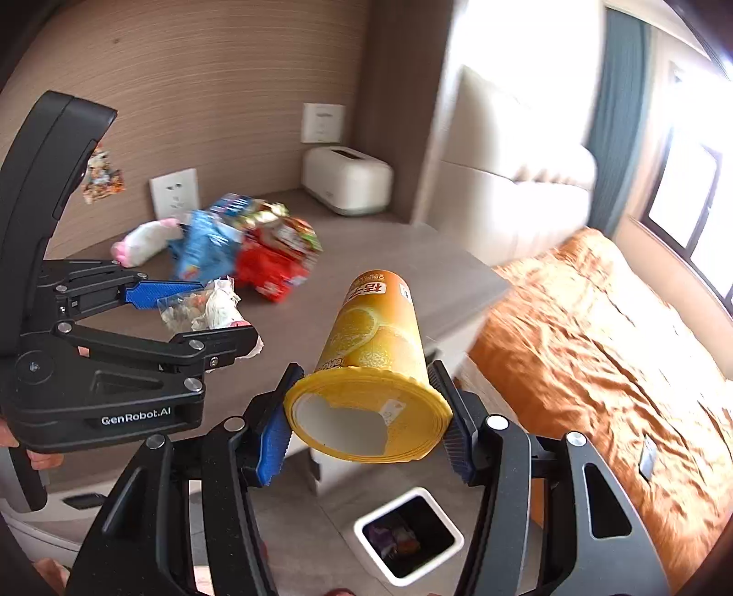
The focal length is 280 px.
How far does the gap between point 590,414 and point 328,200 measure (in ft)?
2.645

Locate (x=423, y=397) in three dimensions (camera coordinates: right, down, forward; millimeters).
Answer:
(17, 28, 78)

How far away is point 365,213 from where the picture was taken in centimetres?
48.2

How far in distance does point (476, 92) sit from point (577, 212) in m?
1.208

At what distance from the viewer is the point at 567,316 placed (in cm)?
79.1

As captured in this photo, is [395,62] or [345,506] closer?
[395,62]

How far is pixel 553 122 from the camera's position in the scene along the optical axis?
0.802 m

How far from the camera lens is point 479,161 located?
0.578 metres

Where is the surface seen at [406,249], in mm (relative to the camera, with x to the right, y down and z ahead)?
(61, -76, 414)

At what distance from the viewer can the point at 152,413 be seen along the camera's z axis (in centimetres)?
6.9

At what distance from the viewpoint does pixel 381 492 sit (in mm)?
796

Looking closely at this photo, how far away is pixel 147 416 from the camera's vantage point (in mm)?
67

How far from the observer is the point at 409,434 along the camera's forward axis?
88 mm

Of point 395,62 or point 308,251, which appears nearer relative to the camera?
point 308,251

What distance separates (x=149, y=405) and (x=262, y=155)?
1.705 ft

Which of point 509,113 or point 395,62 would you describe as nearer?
point 395,62

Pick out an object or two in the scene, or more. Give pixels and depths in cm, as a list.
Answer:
- orange bed (595, 330): 76.1 cm
- orange canister (374, 348): 8.8 cm
- white bin (407, 534): 62.5 cm

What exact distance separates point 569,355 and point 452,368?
1.501 feet
